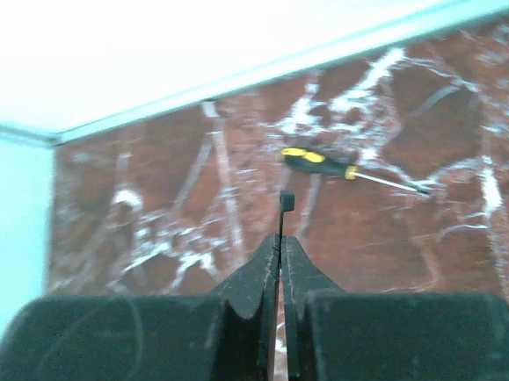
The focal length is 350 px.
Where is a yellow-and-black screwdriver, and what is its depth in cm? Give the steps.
Pixel: (305, 161)
Edges: (280, 153), (427, 193)
Apparent span = sqrt((427 - 280)^2 + (193 - 153)^2) = 152 px
Physical span: about 15.5 cm
Depth = focal length * physical span / apparent span = 350 * 15.5 / 152 = 35.7 cm
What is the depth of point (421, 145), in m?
0.33
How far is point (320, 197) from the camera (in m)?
0.37
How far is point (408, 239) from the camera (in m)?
0.32
